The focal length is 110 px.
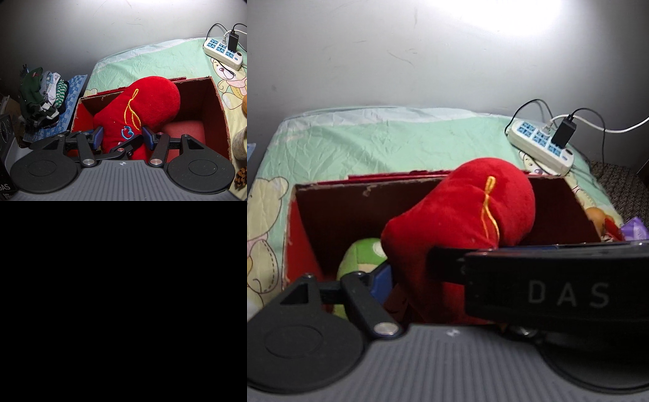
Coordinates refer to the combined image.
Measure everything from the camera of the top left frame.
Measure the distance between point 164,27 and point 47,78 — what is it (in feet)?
1.910

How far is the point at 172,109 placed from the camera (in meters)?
0.152

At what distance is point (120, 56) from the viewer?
0.531 meters

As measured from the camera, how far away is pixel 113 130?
14.2 centimetres

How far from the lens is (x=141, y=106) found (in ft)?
0.514

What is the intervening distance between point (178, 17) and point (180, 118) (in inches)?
15.88

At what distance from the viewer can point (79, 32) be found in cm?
46.1

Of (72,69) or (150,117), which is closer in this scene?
(150,117)

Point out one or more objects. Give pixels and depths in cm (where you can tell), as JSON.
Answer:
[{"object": "red plush", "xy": [139, 108], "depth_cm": 15.6}, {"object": "power strip", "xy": [222, 52]}, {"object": "box", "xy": [222, 108], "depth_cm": 13.0}]

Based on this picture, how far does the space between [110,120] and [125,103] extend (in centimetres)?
3.1

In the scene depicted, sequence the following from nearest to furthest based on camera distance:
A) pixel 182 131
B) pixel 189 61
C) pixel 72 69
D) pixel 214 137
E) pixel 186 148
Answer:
pixel 186 148 < pixel 214 137 < pixel 182 131 < pixel 189 61 < pixel 72 69

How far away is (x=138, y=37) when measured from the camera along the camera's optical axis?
468 mm

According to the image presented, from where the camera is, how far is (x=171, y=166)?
5.1cm

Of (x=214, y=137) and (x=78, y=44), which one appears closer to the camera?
(x=214, y=137)

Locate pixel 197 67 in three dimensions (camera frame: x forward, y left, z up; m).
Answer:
(0.332, -0.259, 0.116)

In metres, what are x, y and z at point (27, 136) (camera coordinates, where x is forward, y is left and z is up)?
(0.601, 0.715, -0.268)

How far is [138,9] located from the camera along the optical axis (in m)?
0.352
